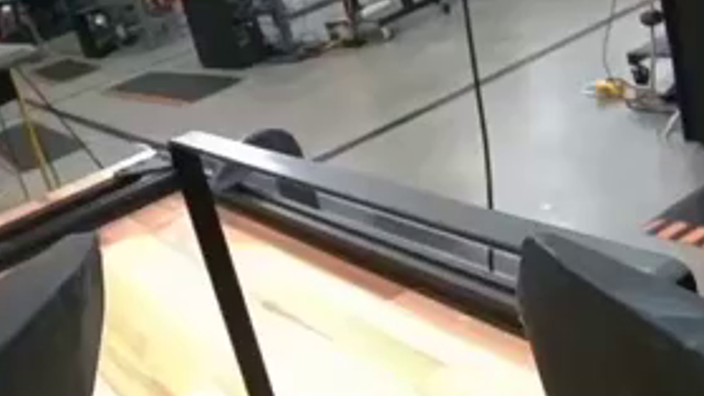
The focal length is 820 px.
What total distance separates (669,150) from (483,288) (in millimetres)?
2337

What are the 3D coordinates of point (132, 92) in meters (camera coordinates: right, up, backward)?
(-1.389, 0.667, -4.994)

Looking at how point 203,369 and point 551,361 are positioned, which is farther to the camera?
point 203,369

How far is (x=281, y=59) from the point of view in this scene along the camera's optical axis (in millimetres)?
4972

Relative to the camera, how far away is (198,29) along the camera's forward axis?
5190 millimetres

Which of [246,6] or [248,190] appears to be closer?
[248,190]

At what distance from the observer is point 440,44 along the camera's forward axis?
4411 millimetres

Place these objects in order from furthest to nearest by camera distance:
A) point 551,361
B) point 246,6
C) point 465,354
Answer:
1. point 246,6
2. point 465,354
3. point 551,361

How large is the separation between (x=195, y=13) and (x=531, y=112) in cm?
270.2

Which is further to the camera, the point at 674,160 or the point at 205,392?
the point at 674,160

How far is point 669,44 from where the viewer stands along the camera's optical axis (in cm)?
251.5

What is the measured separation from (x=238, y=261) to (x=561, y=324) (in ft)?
1.741

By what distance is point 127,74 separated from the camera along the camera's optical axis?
17.341 feet

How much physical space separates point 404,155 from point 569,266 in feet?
10.046

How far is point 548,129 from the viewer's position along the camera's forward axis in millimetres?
3023

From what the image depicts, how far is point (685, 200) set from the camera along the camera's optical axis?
91.68 inches

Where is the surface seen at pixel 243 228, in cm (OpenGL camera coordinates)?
(-9.1, -2.4, -67.1)

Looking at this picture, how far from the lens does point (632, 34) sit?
3811mm

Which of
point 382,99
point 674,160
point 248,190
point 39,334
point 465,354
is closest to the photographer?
point 39,334

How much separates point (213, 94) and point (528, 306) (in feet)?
15.065

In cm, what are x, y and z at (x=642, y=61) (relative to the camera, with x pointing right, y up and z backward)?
(106.8, 51.5, -316.0)

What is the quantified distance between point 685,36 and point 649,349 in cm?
260.7

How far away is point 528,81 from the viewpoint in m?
3.566
